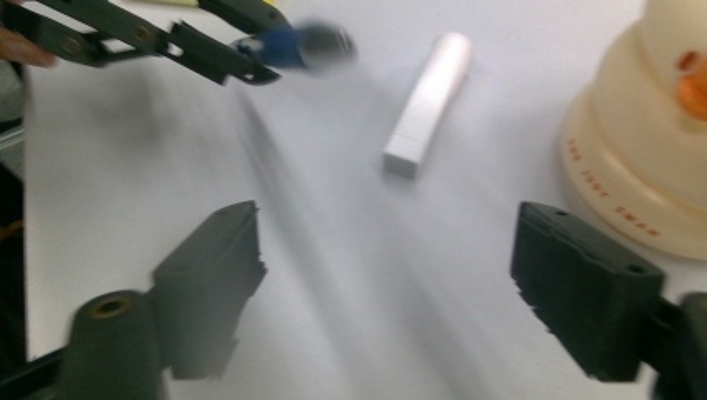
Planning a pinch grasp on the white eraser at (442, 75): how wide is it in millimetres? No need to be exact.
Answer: 18
